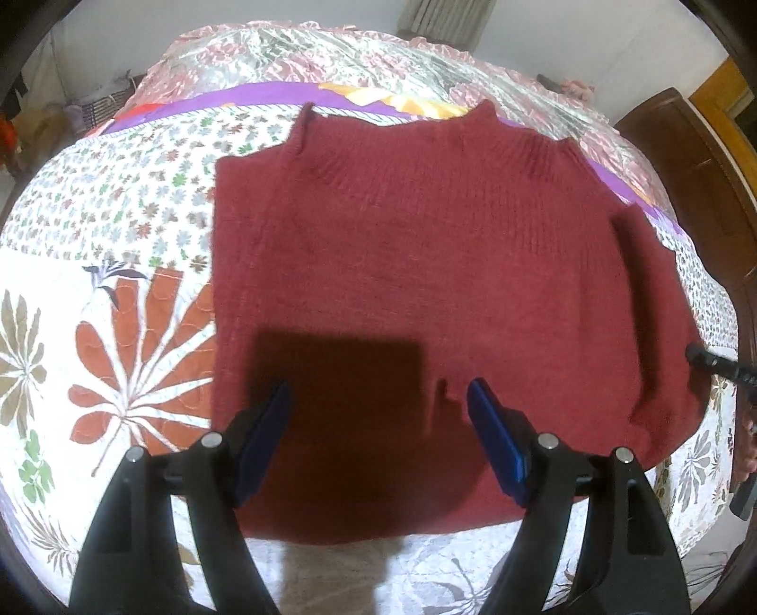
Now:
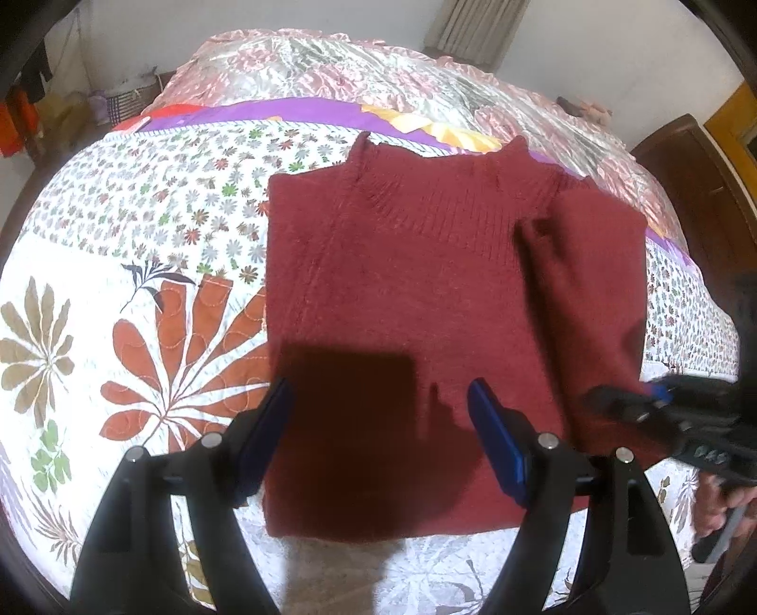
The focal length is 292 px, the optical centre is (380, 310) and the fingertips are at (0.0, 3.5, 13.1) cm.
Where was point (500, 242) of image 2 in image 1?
[467, 207]
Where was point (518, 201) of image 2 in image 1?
[486, 164]
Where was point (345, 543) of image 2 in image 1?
[317, 545]
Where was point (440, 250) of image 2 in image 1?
[397, 220]
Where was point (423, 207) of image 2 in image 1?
[377, 176]
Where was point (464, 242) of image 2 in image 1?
[425, 210]
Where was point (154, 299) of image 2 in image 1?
[109, 298]
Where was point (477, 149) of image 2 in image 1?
[440, 116]
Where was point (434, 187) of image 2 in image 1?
[389, 155]
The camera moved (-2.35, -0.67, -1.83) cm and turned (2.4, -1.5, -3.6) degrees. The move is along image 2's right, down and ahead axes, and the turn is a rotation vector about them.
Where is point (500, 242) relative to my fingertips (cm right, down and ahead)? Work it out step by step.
In image 1: (467, 207)
Lens distortion: too large to triangulate
Depth by eye: about 21.1 cm
Right of the camera: about 9.5 cm
Down from the camera: about -5.4 cm
Offset = (right, down, depth) - fingertips = (9.5, -5.4, 21.1) - (0.0, 3.5, 13.1) = (9.5, -8.9, 8.0) cm
Between the fingers? no
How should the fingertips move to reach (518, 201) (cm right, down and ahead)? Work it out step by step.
In image 1: (486, 164)
Lens distortion: too large to triangulate
Depth by eye: about 21.8 cm
Right of the camera: about 11.9 cm
Down from the camera: about -9.4 cm
Offset = (right, down, depth) - fingertips = (11.9, -9.4, 21.8) - (0.0, 3.5, 13.1) = (11.9, -12.9, 8.7) cm
Between the fingers? no
